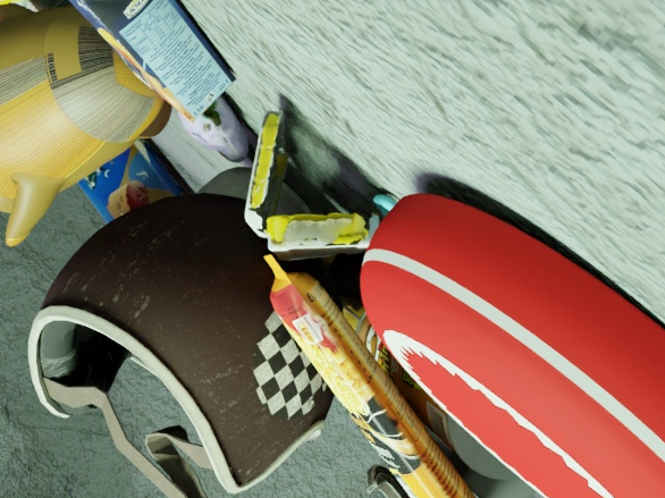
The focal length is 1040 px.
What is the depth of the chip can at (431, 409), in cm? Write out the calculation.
Opposite edges: (344, 308), (503, 480)
Physical size parallel to the image plane: about 15.7 cm
Apparent size = sqrt((503 - 344)^2 + (480 - 308)^2) = 234 px
Depth = focal length * physical size / apparent size = 1040 * 15.7 / 234 = 69.8 cm
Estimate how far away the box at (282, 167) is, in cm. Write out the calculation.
Opposite edges: (262, 125), (367, 249)
Physical size parallel to the image plane: about 9.9 cm
Apparent size = sqrt((367 - 262)^2 + (249 - 125)^2) = 162 px
Depth = focal length * physical size / apparent size = 1040 * 9.9 / 162 = 63.6 cm
